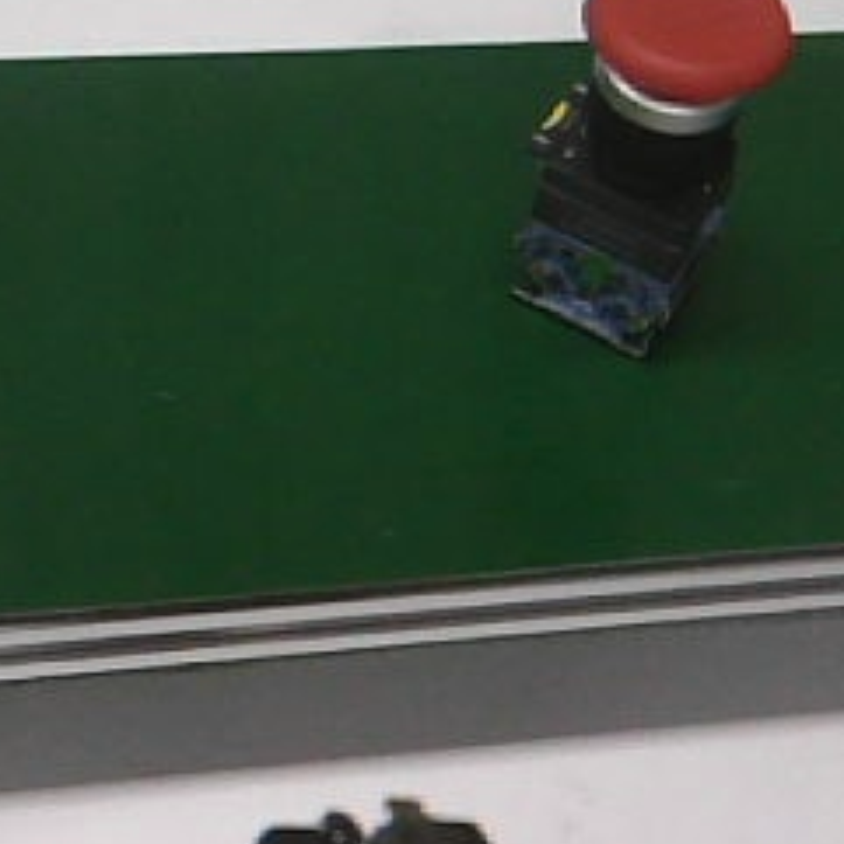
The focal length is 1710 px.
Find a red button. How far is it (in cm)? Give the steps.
Pixel: (688, 22)
Edges: (586, 26), (789, 26)
Size in pixels = 789 - 586 = 203 px
Physical size ≈ 3.6 cm
Distance = focal length * physical size / size in pixels = 1710 * 3.6 / 203 = 30.3 cm
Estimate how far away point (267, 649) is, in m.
0.334
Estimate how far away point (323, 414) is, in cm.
34.6
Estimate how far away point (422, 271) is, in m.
0.370
